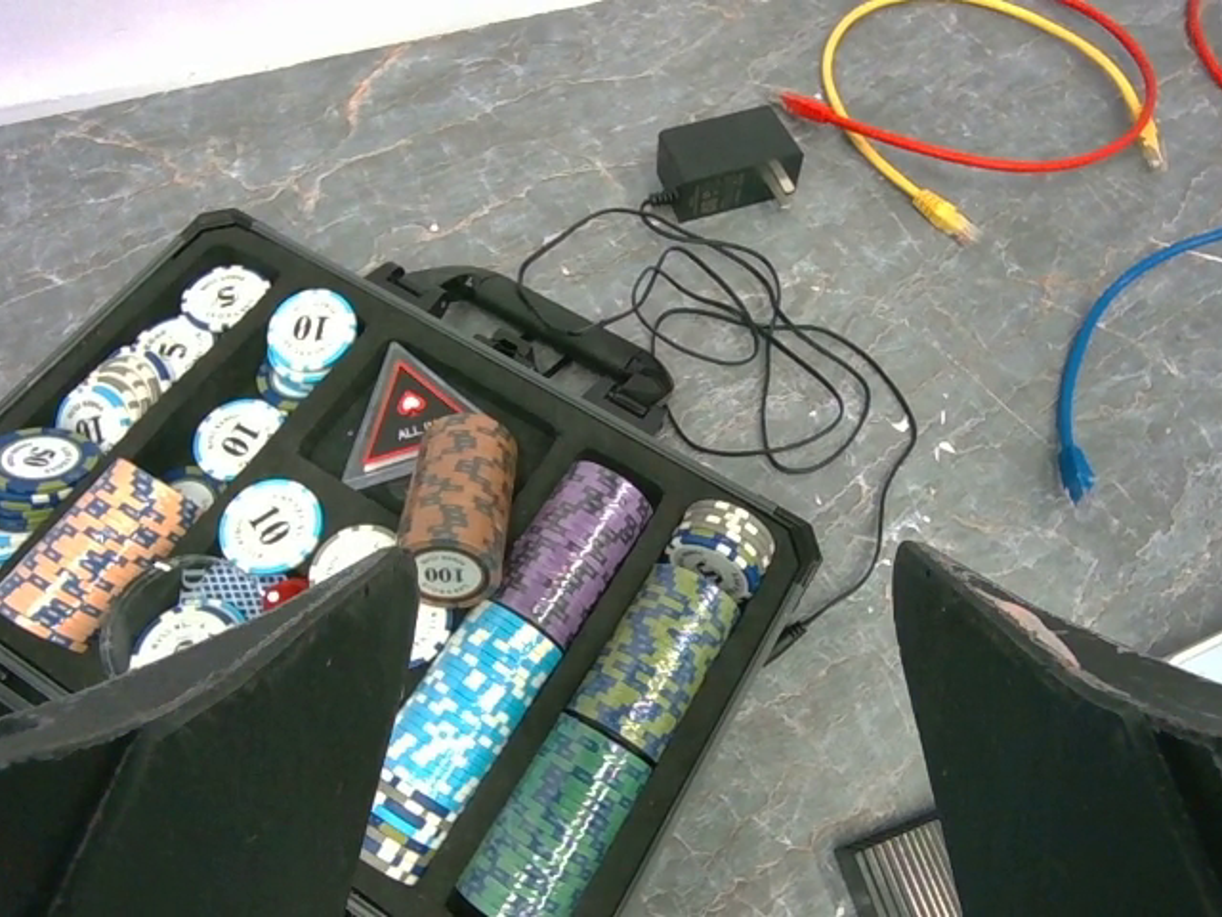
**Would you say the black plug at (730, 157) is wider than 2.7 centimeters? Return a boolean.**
true

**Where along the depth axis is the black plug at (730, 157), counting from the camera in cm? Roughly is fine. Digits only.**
45

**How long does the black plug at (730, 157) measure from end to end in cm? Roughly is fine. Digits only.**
8

